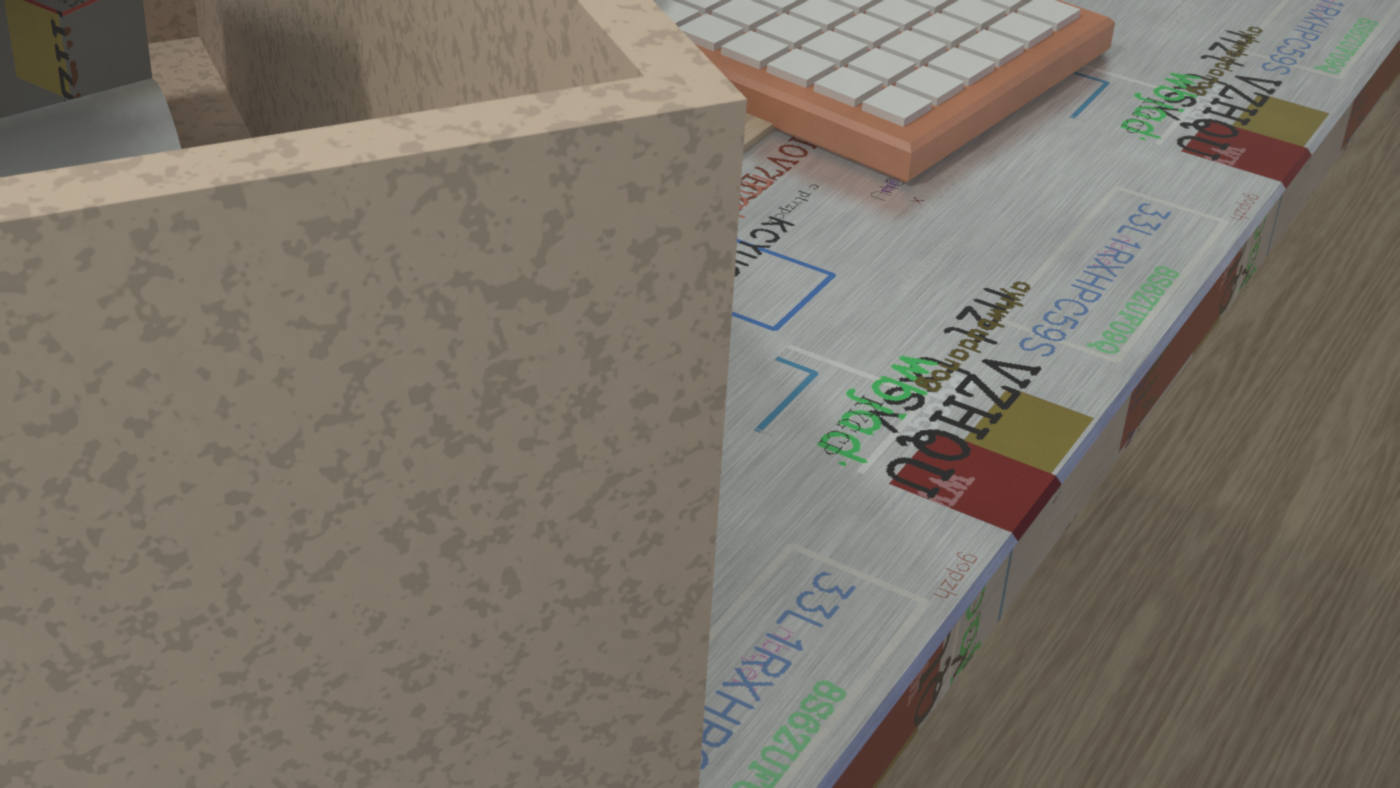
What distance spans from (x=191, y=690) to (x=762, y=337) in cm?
26.4

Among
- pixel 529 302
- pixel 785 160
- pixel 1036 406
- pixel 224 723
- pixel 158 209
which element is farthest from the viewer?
pixel 785 160

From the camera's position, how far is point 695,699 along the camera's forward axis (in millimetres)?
373

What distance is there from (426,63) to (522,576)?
132mm

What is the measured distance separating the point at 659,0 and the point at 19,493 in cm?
44.0

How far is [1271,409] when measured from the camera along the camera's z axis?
1887 millimetres

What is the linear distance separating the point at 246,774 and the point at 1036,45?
43.7 cm

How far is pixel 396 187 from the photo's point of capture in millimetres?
285

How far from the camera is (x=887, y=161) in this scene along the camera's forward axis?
631 mm

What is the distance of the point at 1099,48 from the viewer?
70.7 centimetres

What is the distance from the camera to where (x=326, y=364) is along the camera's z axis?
29.7 cm

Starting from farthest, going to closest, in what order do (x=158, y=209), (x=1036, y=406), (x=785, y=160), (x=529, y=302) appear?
(x=785, y=160) → (x=1036, y=406) → (x=529, y=302) → (x=158, y=209)

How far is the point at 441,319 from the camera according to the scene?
0.301 m

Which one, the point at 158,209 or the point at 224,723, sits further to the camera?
the point at 224,723

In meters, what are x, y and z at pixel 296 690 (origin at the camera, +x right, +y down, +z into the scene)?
(-0.066, 0.049, 0.331)

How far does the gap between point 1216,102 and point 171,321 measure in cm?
48.6

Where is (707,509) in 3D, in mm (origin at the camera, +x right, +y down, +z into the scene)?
(1, 20, 347)

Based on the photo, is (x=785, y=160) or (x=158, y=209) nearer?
(x=158, y=209)

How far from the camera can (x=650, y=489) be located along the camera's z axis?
1.111 feet

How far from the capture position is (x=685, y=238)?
12.27 inches

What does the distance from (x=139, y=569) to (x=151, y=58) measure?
0.397 meters

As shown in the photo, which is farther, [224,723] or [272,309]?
[224,723]

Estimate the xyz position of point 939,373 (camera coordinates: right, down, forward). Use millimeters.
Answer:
(65, -6, 548)
